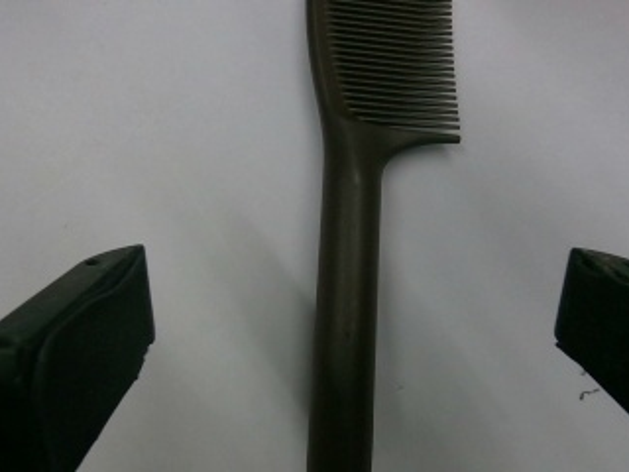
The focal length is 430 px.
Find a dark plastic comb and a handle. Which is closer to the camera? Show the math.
Dark plastic comb: pixel (380, 42), depth ≈ 14.4 cm
Handle: pixel (341, 447), depth ≈ 11.8 cm
Compare the depths: 11.8 < 14.4
Closer: handle
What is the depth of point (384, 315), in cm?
14.0
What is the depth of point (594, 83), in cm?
14.8
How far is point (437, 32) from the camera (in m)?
0.146
